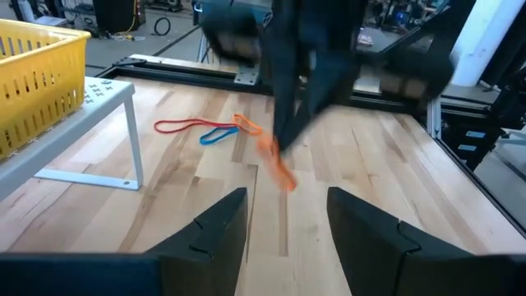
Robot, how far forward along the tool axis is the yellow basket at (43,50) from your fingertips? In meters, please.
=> Looks like 0.078 meters.
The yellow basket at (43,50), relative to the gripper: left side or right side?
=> Left, as far as I can tell.
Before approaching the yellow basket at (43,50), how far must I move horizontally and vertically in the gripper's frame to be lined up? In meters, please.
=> Shift 0.149 meters left and 0.058 meters up.
